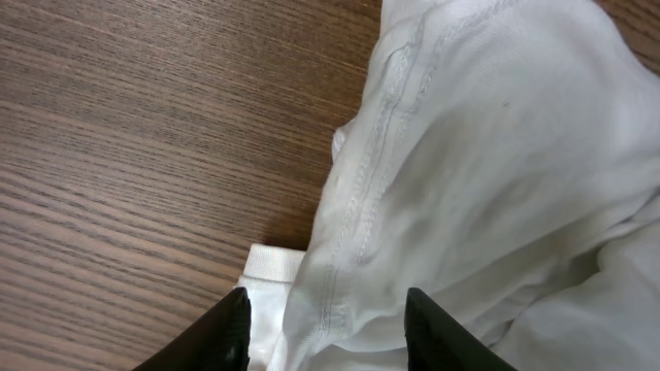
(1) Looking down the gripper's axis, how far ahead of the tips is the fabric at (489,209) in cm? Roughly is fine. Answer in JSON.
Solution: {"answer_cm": 5}
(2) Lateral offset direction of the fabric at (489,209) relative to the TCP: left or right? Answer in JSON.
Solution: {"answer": "right"}
